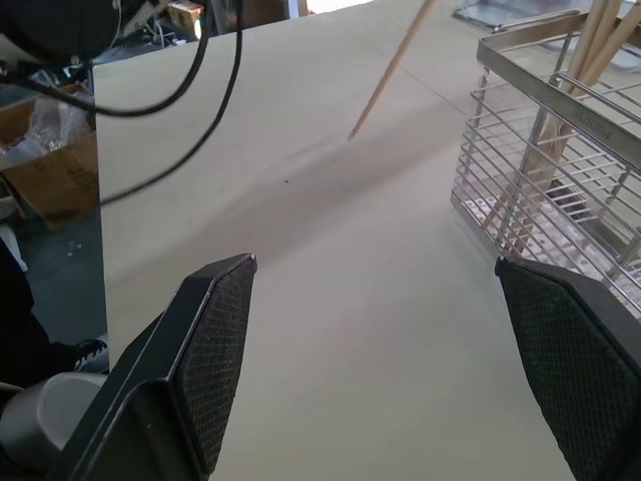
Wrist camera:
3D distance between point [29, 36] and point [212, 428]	241 mm.
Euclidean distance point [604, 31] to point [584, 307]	230 mm.
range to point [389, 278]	294 mm.
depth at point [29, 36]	209 mm.
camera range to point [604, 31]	220 mm.
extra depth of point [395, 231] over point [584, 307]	258 mm.
